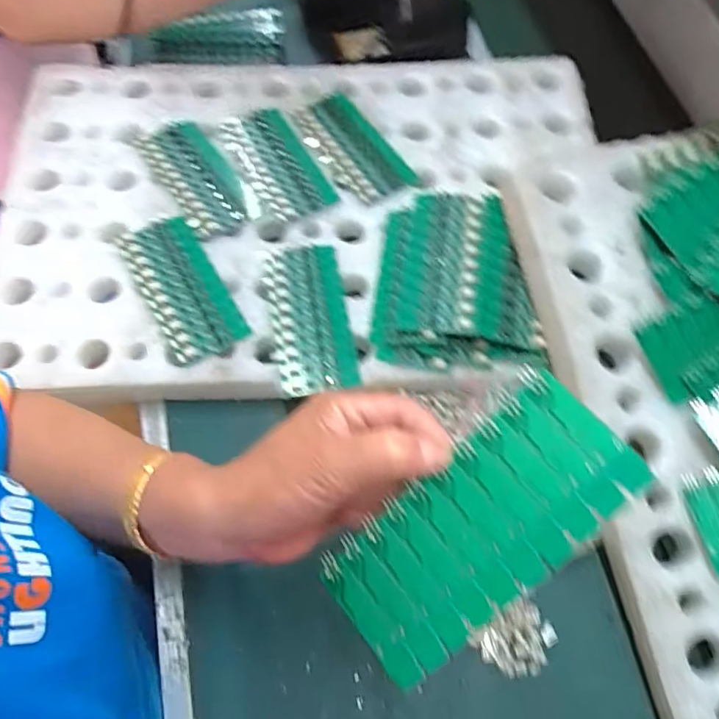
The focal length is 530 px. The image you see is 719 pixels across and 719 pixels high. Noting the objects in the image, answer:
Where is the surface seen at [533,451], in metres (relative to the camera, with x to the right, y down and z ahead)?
(0.074, 0.039, 0.222)

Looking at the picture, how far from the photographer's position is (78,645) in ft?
0.79

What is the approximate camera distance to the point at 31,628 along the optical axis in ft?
0.74

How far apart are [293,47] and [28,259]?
0.40 m

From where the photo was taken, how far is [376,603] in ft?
0.75

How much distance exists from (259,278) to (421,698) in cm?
35.2

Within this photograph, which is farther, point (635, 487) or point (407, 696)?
point (407, 696)

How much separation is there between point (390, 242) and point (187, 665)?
1.227 feet

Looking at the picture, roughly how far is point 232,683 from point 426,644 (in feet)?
0.67

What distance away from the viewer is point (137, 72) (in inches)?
22.96

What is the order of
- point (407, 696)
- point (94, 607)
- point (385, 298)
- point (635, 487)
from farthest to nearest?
1. point (385, 298)
2. point (407, 696)
3. point (94, 607)
4. point (635, 487)

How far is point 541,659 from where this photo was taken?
1.164 ft

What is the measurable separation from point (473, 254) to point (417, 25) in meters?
0.34

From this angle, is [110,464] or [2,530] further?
[110,464]

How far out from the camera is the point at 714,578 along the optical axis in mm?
333

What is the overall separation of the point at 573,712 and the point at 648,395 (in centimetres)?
22.5

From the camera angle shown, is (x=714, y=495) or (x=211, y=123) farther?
(x=211, y=123)

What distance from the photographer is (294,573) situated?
1.245 ft

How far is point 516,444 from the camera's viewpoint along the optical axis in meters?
0.23

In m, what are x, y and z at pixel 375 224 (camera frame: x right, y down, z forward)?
(0.015, -0.121, 0.504)

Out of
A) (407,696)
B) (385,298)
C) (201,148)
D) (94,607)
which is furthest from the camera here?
(201,148)

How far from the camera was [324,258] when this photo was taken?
1.574 feet

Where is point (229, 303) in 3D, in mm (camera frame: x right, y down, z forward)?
(-109, -45, 452)
